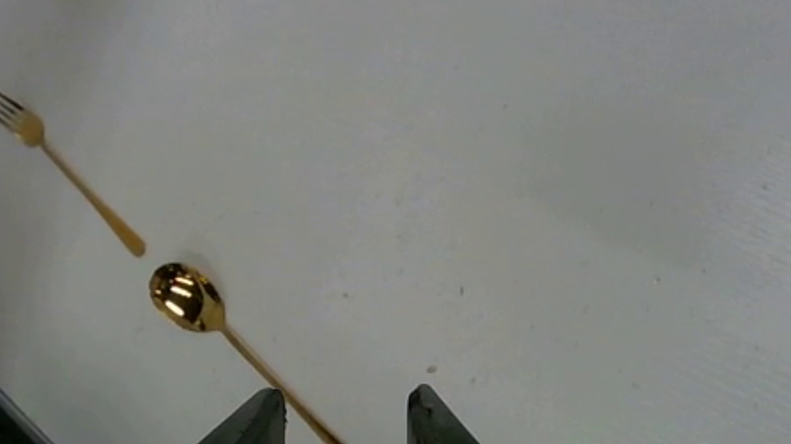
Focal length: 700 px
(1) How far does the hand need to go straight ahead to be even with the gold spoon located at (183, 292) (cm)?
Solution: I'd say 21.3 centimetres.
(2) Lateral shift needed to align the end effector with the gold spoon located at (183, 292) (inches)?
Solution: Close to 4.4 inches left.
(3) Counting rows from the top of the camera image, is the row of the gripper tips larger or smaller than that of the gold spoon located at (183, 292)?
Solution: The row number is larger for the gripper tips.
